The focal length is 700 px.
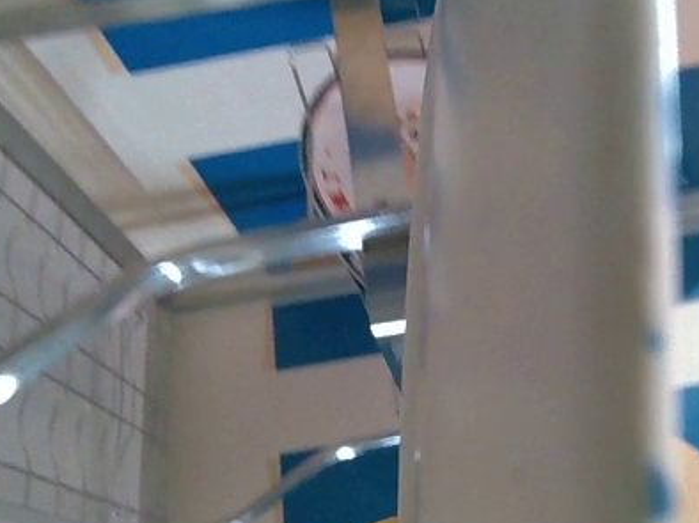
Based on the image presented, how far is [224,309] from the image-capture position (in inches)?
39.42

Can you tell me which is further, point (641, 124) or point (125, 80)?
point (125, 80)

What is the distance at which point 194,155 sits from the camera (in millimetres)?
756

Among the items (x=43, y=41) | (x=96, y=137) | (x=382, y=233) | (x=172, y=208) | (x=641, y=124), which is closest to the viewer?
(x=641, y=124)

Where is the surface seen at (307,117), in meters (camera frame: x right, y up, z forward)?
(-0.024, 0.087, 0.434)

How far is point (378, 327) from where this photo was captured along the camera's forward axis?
1.137 ft

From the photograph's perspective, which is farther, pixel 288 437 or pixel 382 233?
pixel 288 437

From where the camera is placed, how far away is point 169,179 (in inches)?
31.02

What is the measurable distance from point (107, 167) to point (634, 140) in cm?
76.3

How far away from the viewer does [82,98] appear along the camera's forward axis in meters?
0.675

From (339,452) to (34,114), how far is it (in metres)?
0.426

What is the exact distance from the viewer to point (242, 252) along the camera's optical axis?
1.164 feet

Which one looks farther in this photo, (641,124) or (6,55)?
(6,55)

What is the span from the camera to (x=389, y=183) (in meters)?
0.373

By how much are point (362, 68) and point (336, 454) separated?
1.319 ft

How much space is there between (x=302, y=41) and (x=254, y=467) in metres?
0.526

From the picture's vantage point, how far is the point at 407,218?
1.123 feet

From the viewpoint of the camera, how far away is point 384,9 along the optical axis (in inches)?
23.91

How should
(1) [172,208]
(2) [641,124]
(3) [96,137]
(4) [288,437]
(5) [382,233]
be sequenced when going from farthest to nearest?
(4) [288,437], (1) [172,208], (3) [96,137], (5) [382,233], (2) [641,124]

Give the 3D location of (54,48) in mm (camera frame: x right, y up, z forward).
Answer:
(-244, 177, 622)

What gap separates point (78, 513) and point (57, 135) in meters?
0.352

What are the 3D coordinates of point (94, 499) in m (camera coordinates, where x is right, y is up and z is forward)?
(-0.220, -0.207, 0.626)

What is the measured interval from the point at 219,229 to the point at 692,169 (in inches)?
23.67
